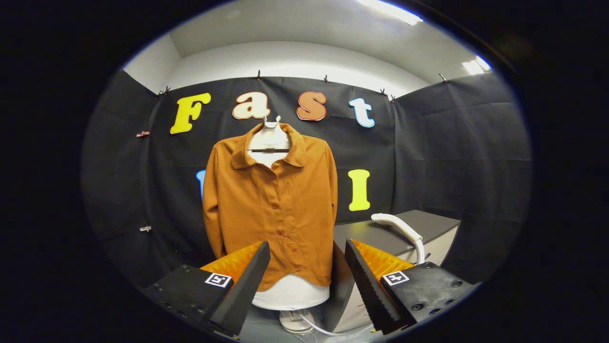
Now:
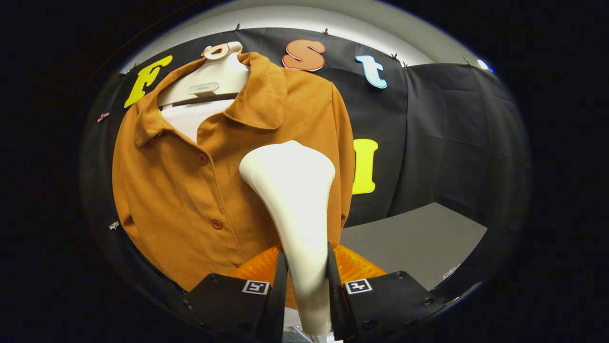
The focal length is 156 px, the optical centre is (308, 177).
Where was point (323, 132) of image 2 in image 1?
[321, 168]
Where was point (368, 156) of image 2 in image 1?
[362, 181]
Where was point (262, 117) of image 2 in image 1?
[297, 161]
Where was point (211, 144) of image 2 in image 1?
[277, 171]
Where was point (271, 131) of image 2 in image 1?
[301, 167]
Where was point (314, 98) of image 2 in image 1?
[317, 151]
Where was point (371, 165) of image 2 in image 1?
[365, 188]
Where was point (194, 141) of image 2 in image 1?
[271, 169]
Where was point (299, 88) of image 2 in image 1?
[310, 147]
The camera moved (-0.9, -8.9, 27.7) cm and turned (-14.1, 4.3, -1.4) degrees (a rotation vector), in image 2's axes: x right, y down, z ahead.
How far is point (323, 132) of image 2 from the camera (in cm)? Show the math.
In image 1: (321, 168)
Lens distortion: too large to triangulate
Depth ≈ 20.2 cm
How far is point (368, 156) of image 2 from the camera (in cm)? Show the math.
In image 1: (362, 181)
Lens distortion: small
Corrected for the turn = (362, 181) rotated by (14.1, -4.3, 1.4) degrees = (351, 144)
Parallax in x = 351 − 368 = -17 px
Pixels from centre = 351 − 308 = 43 px
Depth = (focal length × move right − pixels from centre × move ahead) / parallax = (156 × (-0.9) − 43 × 27.7) / (-17) = (-140.4 − 1191.1) / (-17) = -1331.5 / (-17) = 78.3 cm
